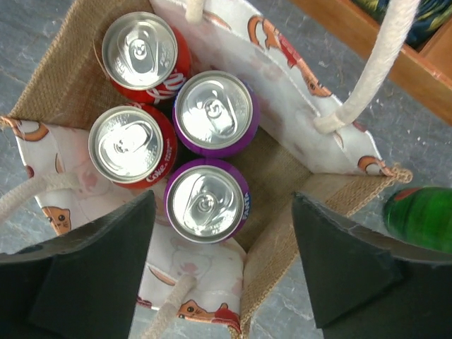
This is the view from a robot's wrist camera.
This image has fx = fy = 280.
What gripper opening do I need for the purple can at (x=207, y=198)?
A. 6.1 centimetres
B. 3.4 centimetres
C. 19.9 centimetres
D. 11.0 centimetres
A
Depth comparison between the green bottle and the canvas bag: which is farther?
A. the canvas bag
B. the green bottle
B
Need to know the nearer one: the white handle at (x=399, y=18) or the purple can at (x=207, y=198).
A. the white handle
B. the purple can
A
